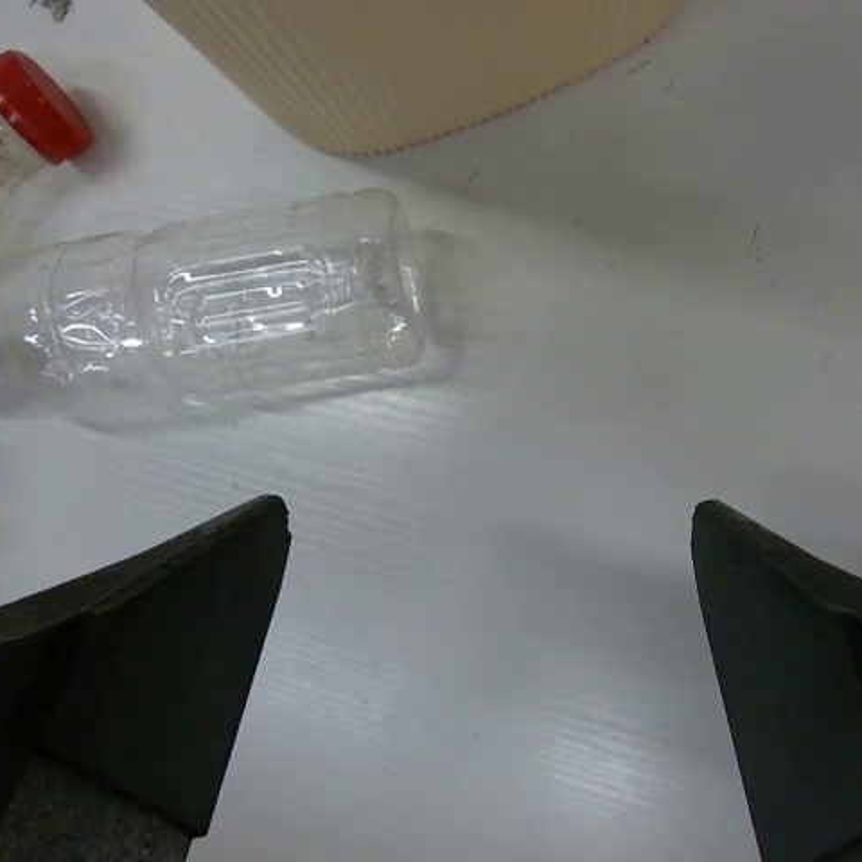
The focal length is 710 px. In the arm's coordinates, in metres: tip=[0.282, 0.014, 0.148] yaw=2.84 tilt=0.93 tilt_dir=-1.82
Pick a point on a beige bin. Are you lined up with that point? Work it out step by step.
Beige bin: pixel (360, 76)
Spot straight below the gripper: (523, 493)
Offset right in the picture ≈ -0.048 m
Offset up in the picture ≈ 0.135 m
Picture right, in the arm's axes = (cos(yaw), sin(yaw)) = (cos(2.84), sin(2.84)) = (-0.955, 0.297)
Picture up, in the arm's axes = (-sin(yaw), cos(yaw)) = (-0.297, -0.955)
Move = offset right · picture right + offset up · picture up = -0.048 · (-0.955, 0.297) + 0.135 · (-0.297, -0.955) = (0.006, -0.143) m
New position = tip + move = (0.282, 0.014) + (0.006, -0.143) = (0.288, -0.129) m
Distance to move = √(0.006² + (-0.143)²) = 0.143 m
Lined up (within 0.02 m)? 0.143 ≥ 0.02, so no
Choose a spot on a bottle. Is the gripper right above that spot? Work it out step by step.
Bottle: pixel (219, 306)
Spot straight below the gripper: (523, 493)
Offset right in the picture ≈ -0.126 m
Offset up in the picture ≈ 0.076 m
Picture right, in the arm's axes = (cos(yaw), sin(yaw)) = (cos(2.84), sin(2.84)) = (-0.955, 0.297)
Picture up, in the arm's axes = (-sin(yaw), cos(yaw)) = (-0.297, -0.955)
Move = offset right · picture right + offset up · picture up = -0.126 · (-0.955, 0.297) + 0.076 · (-0.297, -0.955) = (0.098, -0.110) m
New position = tip + move = (0.282, 0.014) + (0.098, -0.110) = (0.380, -0.096) m
Distance to move = √(0.098² + (-0.110)²) = 0.147 m
Lined up (within 0.02 m)? 0.147 ≥ 0.02, so no
